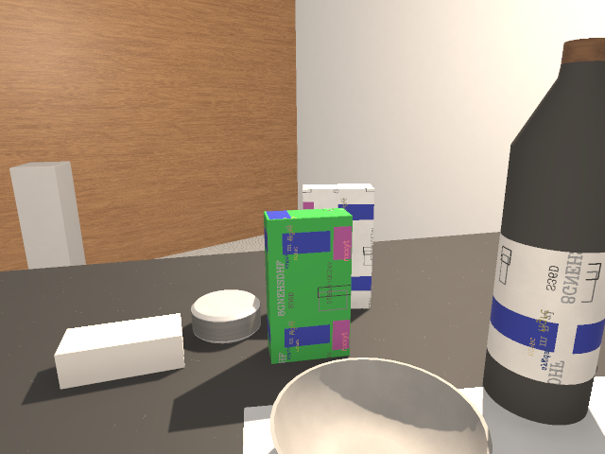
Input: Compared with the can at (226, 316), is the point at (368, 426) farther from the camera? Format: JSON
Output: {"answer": false}
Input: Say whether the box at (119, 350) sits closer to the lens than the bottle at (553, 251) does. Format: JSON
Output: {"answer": false}
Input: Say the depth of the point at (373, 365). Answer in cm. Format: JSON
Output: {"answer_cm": 37.0}
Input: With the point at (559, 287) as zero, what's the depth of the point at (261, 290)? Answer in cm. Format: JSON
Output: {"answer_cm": 31.0}
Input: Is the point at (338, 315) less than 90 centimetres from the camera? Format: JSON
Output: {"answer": true}
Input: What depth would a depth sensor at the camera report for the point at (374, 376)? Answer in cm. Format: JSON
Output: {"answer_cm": 36.9}
